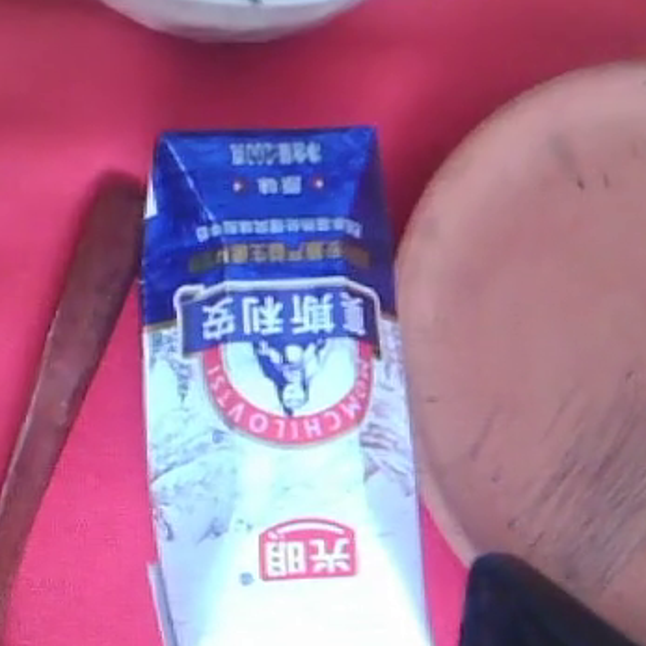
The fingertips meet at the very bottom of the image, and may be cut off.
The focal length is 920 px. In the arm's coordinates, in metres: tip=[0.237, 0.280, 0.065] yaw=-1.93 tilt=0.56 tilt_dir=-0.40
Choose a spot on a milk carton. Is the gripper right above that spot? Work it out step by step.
Milk carton: at (285, 576)
Going straight down, the gripper lands at: (202, 605)
Error right in the picture ~ 0.014 m
Error up in the picture ~ 0.004 m
Picture right, in the arm's axes = (cos(yaw), sin(yaw)) = (cos(-1.93), sin(-1.93)) = (-0.352, -0.936)
Picture up, in the arm's axes = (-sin(yaw), cos(yaw)) = (0.936, -0.352)
Move = error right * picture right + error up * picture up = 0.014 * (-0.352, -0.936) + 0.004 * (0.936, -0.352) = (-0.001, -0.015) m
Target = tip + move = (0.237, 0.280) + (-0.001, -0.015) = (0.236, 0.265) m
Length of the move = sqrt((-0.001)**2 + (-0.015)**2) = 0.015 m
Lined up (within 0.02 m)? 0.015 < 0.02, so yes
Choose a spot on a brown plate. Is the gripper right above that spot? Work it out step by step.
Brown plate: at (604, 250)
Going straight down, the gripper lands at: (202, 605)
Error right in the picture ~ 0.097 m
Error up in the picture ~ 0.080 m
Picture right, in the arm's axes = (cos(yaw), sin(yaw)) = (cos(-1.93), sin(-1.93)) = (-0.352, -0.936)
Picture up, in the arm's axes = (-sin(yaw), cos(yaw)) = (0.936, -0.352)
Move = error right * picture right + error up * picture up = 0.097 * (-0.352, -0.936) + 0.080 * (0.936, -0.352) = (0.041, -0.119) m
Target = tip + move = (0.237, 0.280) + (0.041, -0.119) = (0.278, 0.161) m
Length of the move = sqrt(0.041**2 + (-0.119)**2) = 0.126 m
Lined up (within 0.02 m)? 0.126 >= 0.02, so no
